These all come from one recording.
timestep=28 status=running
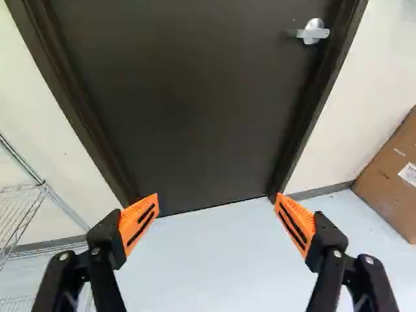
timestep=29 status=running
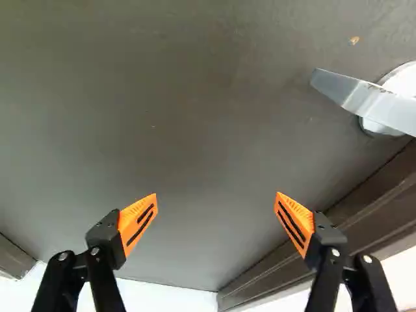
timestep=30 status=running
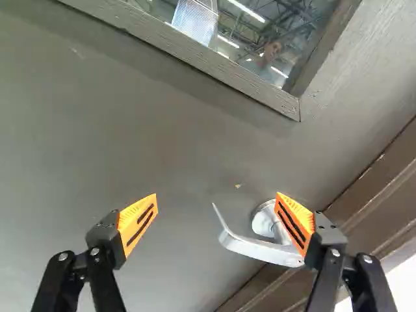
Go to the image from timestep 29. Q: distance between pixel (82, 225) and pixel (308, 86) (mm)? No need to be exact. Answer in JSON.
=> {"value_mm": 599}
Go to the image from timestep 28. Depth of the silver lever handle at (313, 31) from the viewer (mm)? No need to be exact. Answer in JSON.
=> {"value_mm": 504}
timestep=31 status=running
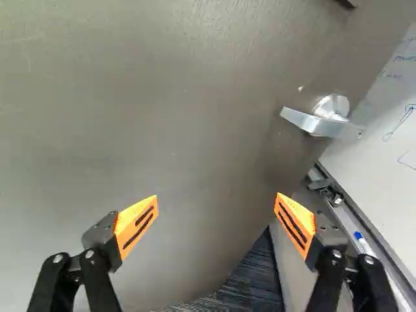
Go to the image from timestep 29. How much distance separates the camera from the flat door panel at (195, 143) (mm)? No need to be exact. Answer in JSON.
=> {"value_mm": 222}
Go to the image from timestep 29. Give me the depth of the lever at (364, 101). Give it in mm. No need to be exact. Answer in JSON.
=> {"value_mm": 113}
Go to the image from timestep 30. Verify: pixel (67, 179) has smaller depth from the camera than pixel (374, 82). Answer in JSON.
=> {"value": false}
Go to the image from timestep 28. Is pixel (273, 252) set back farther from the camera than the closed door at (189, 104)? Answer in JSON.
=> {"value": true}
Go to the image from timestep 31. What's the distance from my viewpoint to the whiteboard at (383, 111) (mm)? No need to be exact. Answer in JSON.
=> {"value_mm": 588}
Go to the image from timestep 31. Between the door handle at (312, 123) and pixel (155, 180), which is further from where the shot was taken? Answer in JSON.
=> {"value": "pixel (155, 180)"}
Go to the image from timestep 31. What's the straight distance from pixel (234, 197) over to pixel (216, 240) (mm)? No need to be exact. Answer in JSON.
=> {"value_mm": 193}
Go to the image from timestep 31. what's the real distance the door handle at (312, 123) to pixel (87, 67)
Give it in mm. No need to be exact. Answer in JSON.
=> {"value_mm": 289}
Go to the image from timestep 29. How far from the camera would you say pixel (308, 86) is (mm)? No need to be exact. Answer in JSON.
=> {"value_mm": 166}
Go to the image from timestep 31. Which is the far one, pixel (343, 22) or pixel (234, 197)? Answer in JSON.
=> {"value": "pixel (234, 197)"}
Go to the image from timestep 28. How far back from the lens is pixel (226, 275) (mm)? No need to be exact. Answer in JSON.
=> {"value_mm": 788}
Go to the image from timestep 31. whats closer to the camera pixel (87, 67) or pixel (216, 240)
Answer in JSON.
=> {"value": "pixel (87, 67)"}
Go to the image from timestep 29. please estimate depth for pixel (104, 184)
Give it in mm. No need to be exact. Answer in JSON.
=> {"value_mm": 298}
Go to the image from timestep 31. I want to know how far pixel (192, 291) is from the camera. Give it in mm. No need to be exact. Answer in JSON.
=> {"value_mm": 692}
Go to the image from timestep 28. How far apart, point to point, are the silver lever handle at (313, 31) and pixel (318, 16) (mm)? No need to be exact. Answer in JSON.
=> {"value_mm": 104}
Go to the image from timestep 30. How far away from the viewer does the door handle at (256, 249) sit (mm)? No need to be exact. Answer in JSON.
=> {"value_mm": 186}
